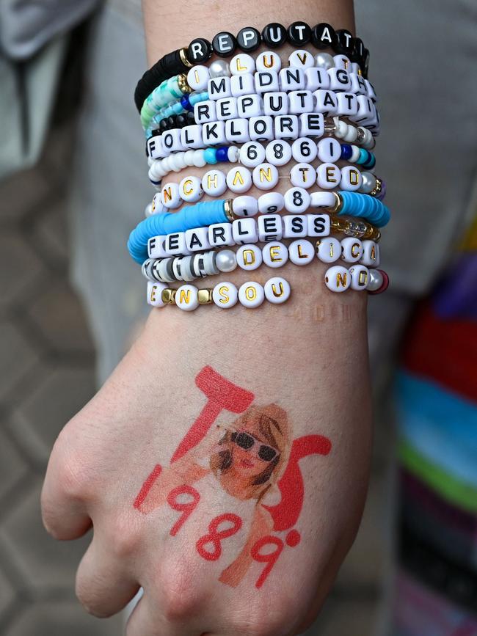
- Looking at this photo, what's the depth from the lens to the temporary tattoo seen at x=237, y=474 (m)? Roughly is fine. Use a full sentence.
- The temporary tattoo seen at x=237, y=474 appears at a camera distance of 0.26 m.
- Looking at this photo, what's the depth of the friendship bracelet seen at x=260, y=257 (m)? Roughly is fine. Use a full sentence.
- The friendship bracelet seen at x=260, y=257 appears at a camera distance of 0.26 m.
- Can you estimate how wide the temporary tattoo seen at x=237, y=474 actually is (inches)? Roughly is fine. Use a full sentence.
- The temporary tattoo seen at x=237, y=474 has a width of 2 in.
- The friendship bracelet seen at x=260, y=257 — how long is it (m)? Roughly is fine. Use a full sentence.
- The estimate for the length of the friendship bracelet seen at x=260, y=257 is 0.06 m.
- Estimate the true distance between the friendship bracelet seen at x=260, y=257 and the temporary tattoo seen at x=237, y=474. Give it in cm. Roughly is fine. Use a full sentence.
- In the real scene, the friendship bracelet seen at x=260, y=257 and the temporary tattoo seen at x=237, y=474 are separated by 6 cm, point to point.
